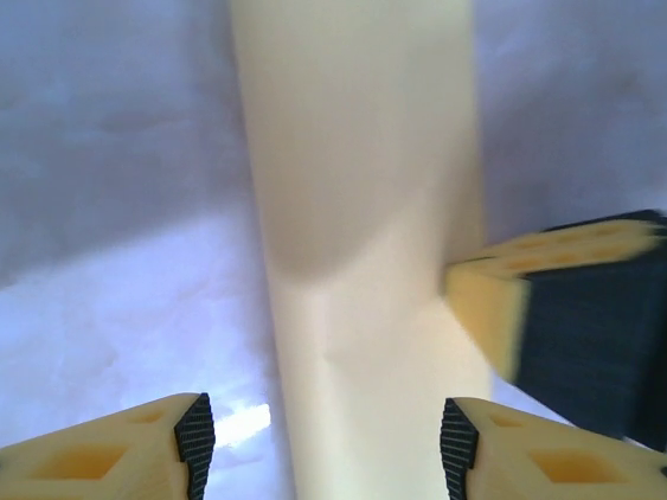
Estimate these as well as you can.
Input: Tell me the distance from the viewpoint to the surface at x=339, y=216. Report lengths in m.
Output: 0.154 m.
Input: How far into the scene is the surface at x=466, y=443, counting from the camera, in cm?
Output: 8.1 cm.
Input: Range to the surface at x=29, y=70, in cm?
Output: 11.6 cm.
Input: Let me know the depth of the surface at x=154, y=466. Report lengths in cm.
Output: 6.5 cm.
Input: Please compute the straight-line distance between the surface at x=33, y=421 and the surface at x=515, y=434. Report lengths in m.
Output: 0.129 m.
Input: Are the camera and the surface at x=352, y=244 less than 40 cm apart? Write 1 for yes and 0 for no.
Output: 1
